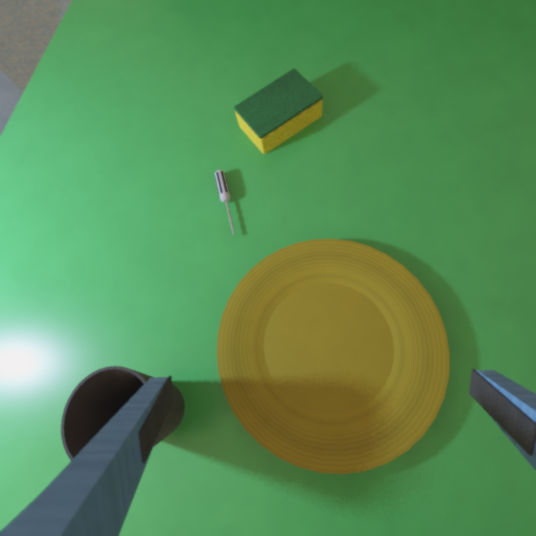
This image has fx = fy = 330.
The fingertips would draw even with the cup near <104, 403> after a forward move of 0.212 m.
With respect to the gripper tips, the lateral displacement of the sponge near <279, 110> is 0.002 m to the left.
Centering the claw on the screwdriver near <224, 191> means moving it 0.081 m to the left and 0.062 m up.
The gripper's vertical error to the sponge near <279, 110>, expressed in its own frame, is 0.174 m up.
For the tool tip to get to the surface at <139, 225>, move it 0.208 m to the left, 0.014 m up and 0.391 m forward.
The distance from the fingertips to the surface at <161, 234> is 0.415 m.
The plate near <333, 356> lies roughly 0.293 m from the fingertips.
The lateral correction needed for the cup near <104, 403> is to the left.
